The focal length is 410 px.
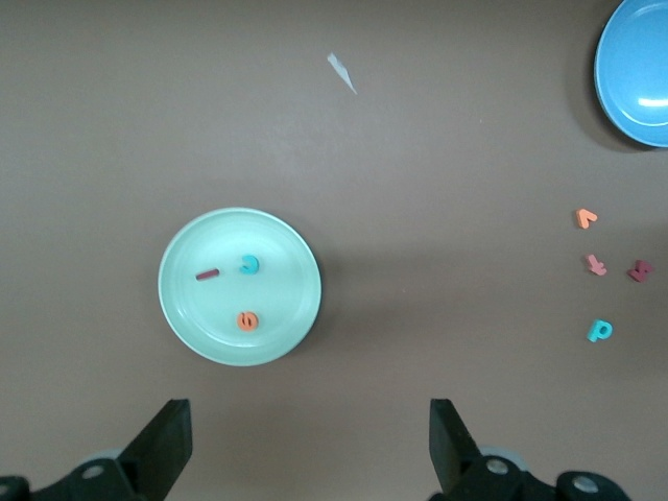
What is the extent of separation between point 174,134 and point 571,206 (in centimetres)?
51.1

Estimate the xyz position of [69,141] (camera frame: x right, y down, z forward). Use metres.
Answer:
(-0.324, -0.138, 0.485)

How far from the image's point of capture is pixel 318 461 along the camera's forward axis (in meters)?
0.56

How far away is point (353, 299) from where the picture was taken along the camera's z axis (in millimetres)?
529

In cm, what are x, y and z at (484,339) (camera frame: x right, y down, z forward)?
(20.0, 11.5, 54.6)

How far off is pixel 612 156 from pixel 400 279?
0.32 m

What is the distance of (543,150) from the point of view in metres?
0.51

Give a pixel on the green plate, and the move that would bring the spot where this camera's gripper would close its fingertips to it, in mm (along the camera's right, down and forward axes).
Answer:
(184,312), offset (-182, 10, 343)

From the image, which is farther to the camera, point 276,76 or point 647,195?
point 647,195

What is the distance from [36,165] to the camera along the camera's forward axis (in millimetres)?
487

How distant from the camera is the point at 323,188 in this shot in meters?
0.51

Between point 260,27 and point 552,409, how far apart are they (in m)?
0.63

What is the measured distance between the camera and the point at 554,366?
557 mm

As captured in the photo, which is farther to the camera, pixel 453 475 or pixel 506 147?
pixel 506 147

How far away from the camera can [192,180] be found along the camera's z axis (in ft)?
1.63

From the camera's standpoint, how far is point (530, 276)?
0.54 meters

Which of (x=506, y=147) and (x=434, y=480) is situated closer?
(x=506, y=147)

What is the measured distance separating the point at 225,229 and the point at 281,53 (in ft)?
0.73
